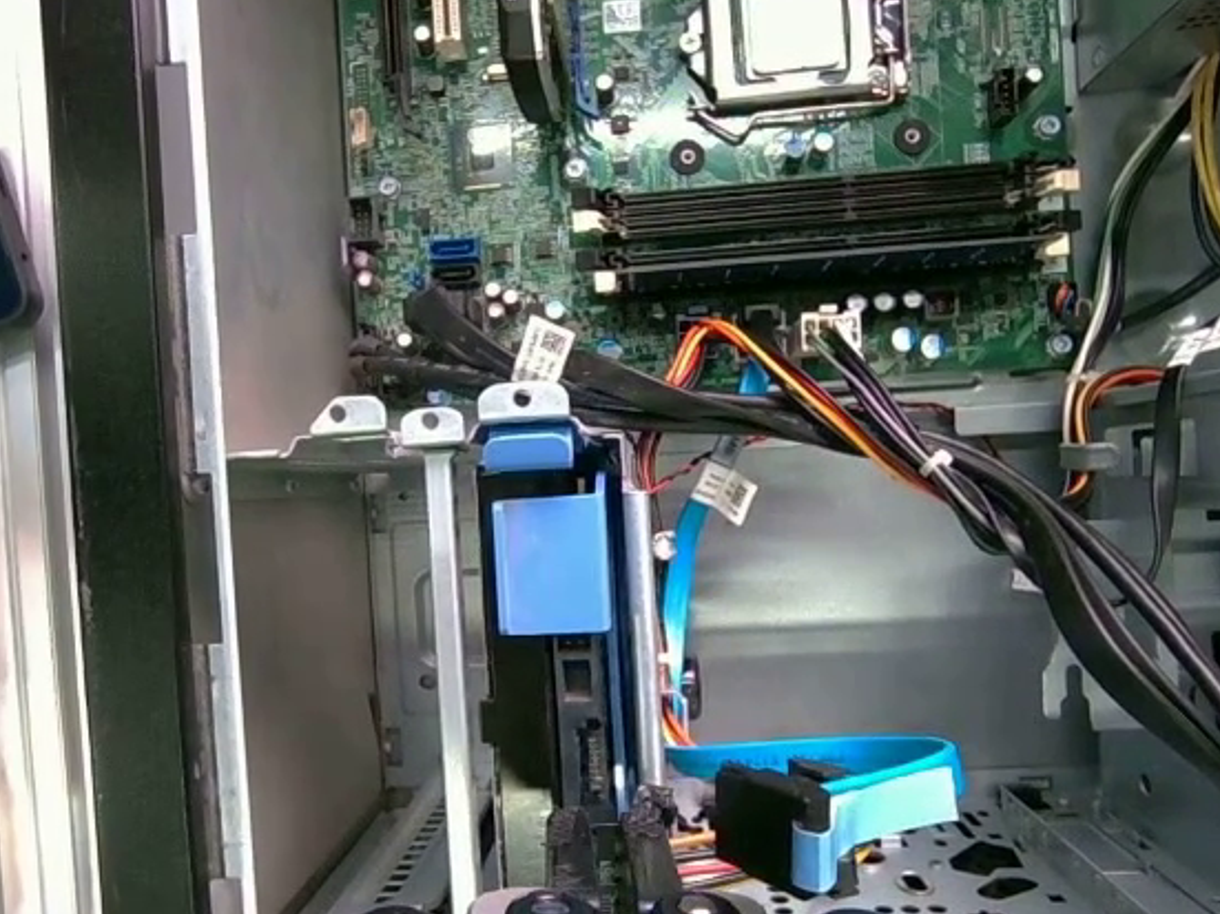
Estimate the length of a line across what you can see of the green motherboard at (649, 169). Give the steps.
True size ~ 20.0 cm
Endpoints: (348, 169), (933, 169)
Size in the image = 933 - 348 = 585 px
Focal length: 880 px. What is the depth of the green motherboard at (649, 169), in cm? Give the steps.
Distance from the camera = focal length * true size / size in the image = 880 * 20.0 / 585 = 30.1 cm
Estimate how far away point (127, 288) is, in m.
0.16
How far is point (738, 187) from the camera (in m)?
0.29
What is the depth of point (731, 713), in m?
0.32
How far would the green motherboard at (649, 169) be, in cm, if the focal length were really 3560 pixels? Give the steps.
Distance from the camera = focal length * true size / size in the image = 3560 * 20.0 / 585 = 121.7 cm
